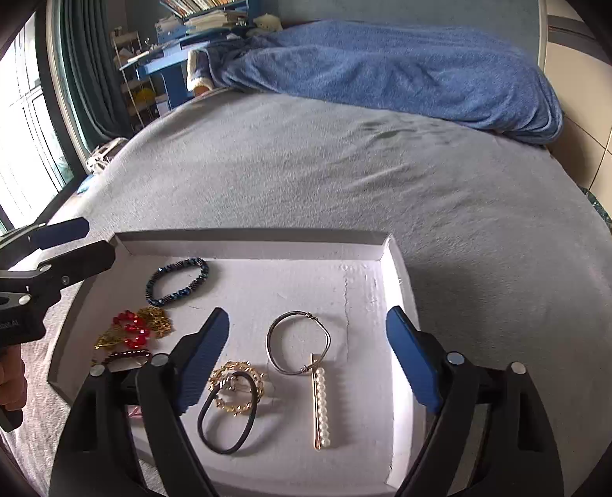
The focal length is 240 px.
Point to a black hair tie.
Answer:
[227,412]

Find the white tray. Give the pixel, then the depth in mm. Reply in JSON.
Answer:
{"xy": [253, 240], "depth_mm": 202}

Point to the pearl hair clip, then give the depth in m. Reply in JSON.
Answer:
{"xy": [321, 404], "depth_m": 0.131}

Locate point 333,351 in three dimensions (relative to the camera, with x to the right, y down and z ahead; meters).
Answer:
(0.019, 0.073, 0.159)

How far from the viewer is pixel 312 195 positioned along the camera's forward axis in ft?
0.950

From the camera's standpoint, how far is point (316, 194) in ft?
0.954

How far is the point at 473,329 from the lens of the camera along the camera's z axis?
0.522 feet

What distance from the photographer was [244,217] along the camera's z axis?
0.880ft

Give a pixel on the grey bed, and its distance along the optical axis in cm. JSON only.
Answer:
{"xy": [347, 168], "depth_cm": 32.9}

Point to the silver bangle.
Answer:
(298, 342)

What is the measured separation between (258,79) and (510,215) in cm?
82.4

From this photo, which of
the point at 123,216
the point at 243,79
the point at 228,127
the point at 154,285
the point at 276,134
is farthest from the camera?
the point at 243,79

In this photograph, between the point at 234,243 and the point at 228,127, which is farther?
the point at 228,127

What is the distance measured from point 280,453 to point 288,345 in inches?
3.16

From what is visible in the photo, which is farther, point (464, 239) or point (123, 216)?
point (123, 216)

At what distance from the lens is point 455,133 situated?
0.467 meters

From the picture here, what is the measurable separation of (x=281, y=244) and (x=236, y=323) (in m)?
0.075

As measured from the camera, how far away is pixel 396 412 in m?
0.121

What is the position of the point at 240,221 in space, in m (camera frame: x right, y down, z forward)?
(-0.074, -0.030, 0.263)

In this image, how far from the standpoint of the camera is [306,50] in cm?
63.6

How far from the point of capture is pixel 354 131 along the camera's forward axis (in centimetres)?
42.2

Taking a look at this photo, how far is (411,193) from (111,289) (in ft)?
1.255
